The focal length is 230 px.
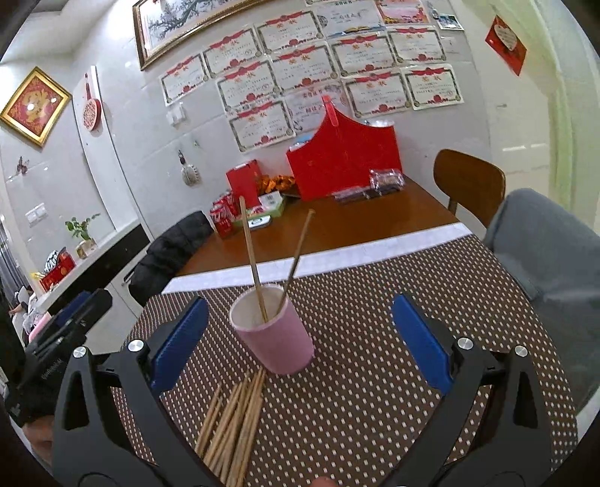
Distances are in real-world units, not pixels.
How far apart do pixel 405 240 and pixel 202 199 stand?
3.438 feet

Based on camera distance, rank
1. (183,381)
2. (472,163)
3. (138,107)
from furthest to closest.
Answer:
(138,107)
(472,163)
(183,381)

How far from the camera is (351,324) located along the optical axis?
1.086 feet

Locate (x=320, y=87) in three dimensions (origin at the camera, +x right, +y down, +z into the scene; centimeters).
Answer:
(8.2, -62.0, 85.5)

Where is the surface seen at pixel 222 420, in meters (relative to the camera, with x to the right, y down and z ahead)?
(-0.107, 0.259, 0.225)

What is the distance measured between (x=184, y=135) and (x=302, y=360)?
1153 millimetres

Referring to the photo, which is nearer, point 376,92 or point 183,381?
point 183,381

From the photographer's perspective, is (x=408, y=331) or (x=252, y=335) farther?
(x=252, y=335)

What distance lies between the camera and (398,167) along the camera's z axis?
792 millimetres

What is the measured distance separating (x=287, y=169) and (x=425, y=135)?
669mm

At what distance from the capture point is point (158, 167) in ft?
3.609

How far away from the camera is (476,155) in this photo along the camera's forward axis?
87.6cm

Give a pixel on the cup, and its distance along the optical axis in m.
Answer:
[275, 333], 0.248 m

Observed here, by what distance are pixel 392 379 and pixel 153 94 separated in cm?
146.4

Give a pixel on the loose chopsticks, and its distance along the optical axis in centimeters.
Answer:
[236, 423], 21.6 centimeters

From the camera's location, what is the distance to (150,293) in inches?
24.97

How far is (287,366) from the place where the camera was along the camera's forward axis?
0.277m

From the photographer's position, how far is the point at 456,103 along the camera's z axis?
0.782 m

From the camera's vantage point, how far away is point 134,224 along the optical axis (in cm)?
119.9
